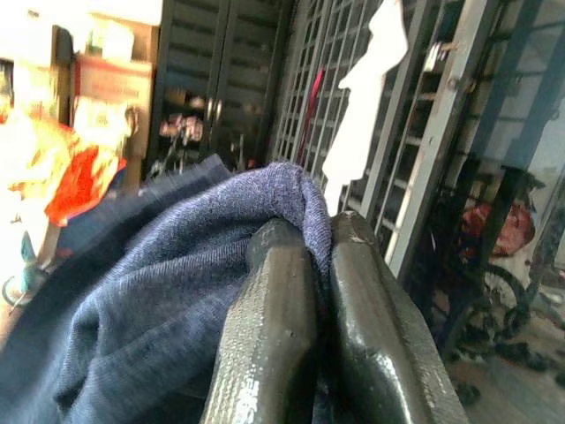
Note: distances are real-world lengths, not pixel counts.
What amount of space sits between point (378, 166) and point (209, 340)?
3.582 ft

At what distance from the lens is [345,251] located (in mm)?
75

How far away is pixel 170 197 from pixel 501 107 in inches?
40.47

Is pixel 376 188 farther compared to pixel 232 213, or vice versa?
pixel 376 188

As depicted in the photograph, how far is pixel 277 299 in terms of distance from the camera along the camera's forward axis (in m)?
0.062

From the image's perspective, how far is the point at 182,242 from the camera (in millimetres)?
102

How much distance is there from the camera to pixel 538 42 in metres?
0.827

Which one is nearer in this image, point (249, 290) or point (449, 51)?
point (249, 290)

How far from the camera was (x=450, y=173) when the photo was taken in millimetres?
986

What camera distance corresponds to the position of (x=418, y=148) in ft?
3.301

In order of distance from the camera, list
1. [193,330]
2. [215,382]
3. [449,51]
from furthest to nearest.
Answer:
[449,51]
[193,330]
[215,382]

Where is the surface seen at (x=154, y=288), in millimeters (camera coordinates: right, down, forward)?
(-34, 23, 96)

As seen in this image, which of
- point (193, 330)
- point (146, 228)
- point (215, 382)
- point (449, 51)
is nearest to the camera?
point (215, 382)

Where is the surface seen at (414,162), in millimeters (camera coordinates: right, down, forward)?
(380, -116, 1022)

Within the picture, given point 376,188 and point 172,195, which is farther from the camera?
point 376,188

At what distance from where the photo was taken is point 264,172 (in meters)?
0.103

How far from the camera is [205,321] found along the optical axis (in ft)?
0.289

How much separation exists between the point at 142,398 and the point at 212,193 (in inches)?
2.20

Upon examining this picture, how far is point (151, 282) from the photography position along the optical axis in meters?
0.097

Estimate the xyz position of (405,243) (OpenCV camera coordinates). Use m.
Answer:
(0.350, 0.111, 1.010)

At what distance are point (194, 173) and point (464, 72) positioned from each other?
3.131 ft

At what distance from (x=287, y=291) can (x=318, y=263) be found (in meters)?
0.015
